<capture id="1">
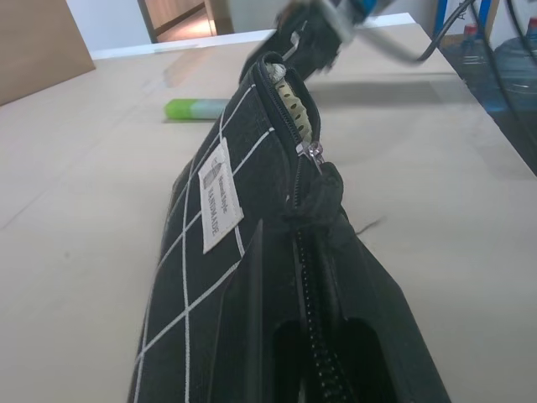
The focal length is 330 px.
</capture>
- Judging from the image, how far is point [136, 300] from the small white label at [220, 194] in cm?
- About 9.0 centimeters.
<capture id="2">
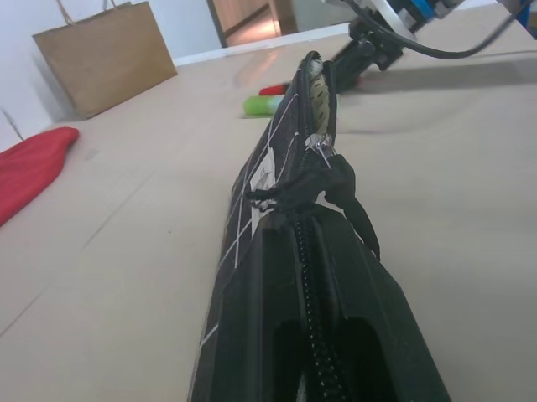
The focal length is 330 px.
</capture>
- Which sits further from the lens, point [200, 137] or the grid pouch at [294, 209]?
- Point [200, 137].
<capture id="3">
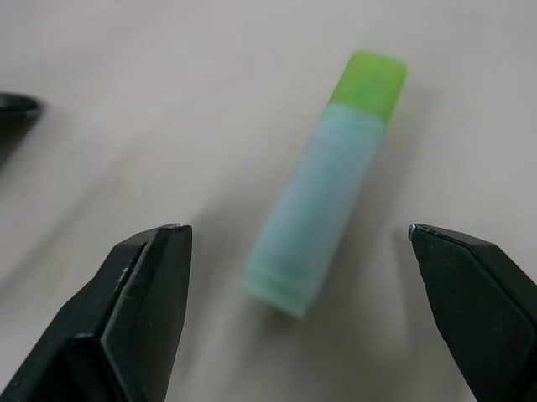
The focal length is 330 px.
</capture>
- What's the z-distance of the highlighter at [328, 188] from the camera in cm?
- About 10.8 centimeters.
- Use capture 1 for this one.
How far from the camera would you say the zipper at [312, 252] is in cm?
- About 6.9 centimeters.
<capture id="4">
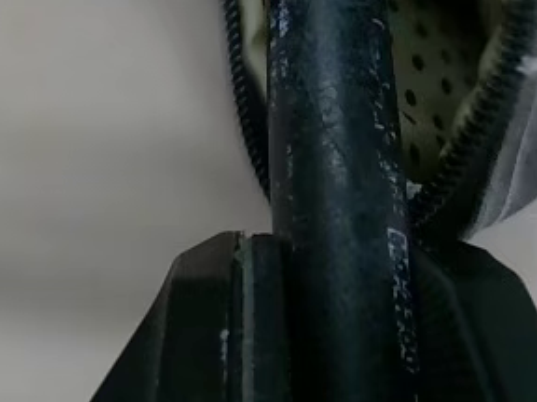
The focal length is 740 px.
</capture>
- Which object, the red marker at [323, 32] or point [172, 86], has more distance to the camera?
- Point [172, 86].
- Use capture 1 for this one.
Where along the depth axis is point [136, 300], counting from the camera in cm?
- About 18.6 centimeters.
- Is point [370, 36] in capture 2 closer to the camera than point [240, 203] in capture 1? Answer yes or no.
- No.
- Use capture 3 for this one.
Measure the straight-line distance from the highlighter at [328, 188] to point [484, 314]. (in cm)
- About 5.4 centimeters.
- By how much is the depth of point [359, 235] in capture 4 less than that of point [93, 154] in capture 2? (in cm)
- 40.0 centimeters.
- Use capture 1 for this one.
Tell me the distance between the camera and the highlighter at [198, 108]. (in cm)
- About 35.7 centimeters.
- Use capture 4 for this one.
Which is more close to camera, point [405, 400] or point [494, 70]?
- Point [405, 400].
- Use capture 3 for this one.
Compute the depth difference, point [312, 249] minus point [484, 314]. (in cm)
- About 3.2 centimeters.
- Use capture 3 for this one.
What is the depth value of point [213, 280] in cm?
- About 10.7 centimeters.
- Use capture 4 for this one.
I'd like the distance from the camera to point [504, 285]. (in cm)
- About 7.3 centimeters.
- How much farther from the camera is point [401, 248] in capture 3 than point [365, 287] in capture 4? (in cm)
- 3.3 centimeters.
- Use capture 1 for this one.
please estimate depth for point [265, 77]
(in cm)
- About 14.8 centimeters.
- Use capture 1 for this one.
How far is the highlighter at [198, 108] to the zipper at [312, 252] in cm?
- About 32.0 centimeters.
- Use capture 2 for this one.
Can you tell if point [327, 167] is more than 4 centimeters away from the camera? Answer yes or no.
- Yes.
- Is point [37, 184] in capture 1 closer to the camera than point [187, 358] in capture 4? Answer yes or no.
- No.
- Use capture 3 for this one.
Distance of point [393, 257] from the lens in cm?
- About 11.1 centimeters.
